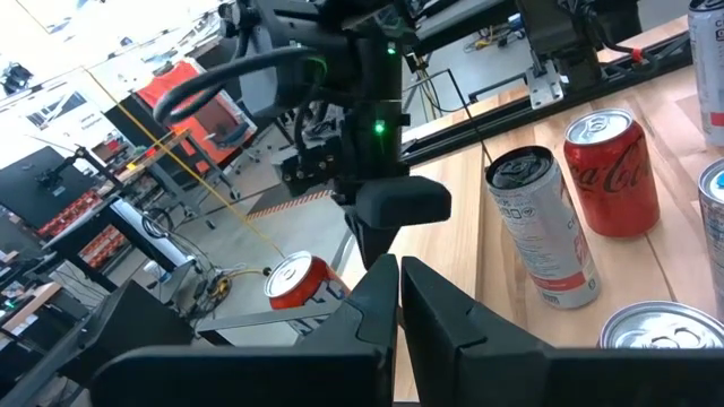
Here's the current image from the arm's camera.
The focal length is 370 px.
- Estimate the physical length of the red cola can located at (612,171) from the picture.
(A) 7.0 centimetres (B) 24.3 centimetres (C) 3.8 centimetres (D) 13.1 centimetres
- D
- How wide is the slim white can located at (539,226), for grasping purposes?
(A) 46.2 centimetres (B) 22.5 centimetres (C) 10.9 centimetres (D) 5.3 centimetres
- D
- Can you tell how far the red cola can located at (612,171) is from the camera?
(A) 11.0 centimetres (B) 19.0 centimetres (C) 56.5 centimetres (D) 32.8 centimetres
- D
